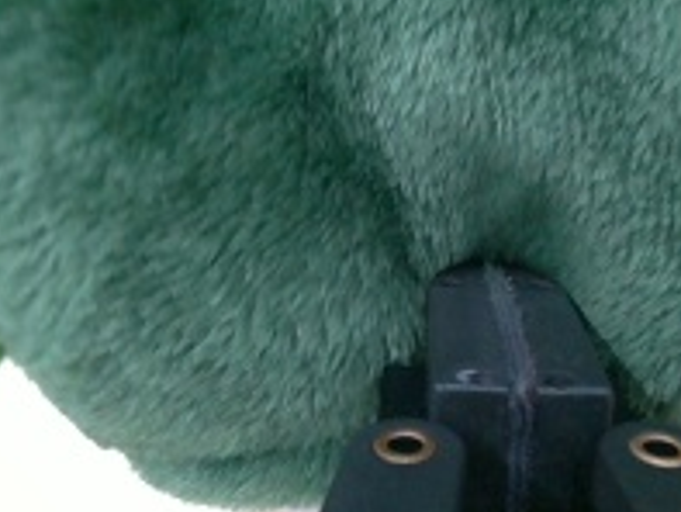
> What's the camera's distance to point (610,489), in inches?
2.5
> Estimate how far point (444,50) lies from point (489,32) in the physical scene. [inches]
0.2
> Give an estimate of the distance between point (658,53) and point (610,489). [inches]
1.8
